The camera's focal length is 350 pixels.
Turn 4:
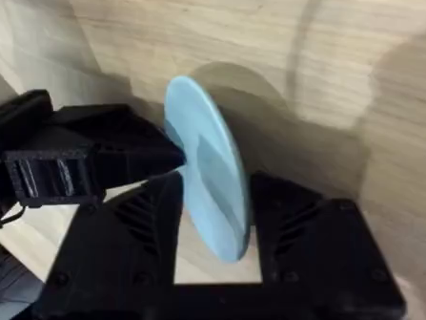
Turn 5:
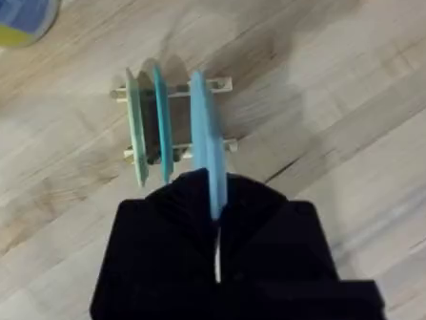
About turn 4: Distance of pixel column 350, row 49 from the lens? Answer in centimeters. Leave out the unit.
16.2
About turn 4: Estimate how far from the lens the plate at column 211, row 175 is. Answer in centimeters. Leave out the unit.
20.4
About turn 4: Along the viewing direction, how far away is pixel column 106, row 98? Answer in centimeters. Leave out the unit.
28.8
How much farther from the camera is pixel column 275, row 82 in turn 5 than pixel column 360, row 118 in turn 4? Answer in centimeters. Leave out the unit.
21.9
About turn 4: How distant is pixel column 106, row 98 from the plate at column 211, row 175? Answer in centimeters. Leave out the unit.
13.5
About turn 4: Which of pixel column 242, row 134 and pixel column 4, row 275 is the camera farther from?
pixel column 4, row 275
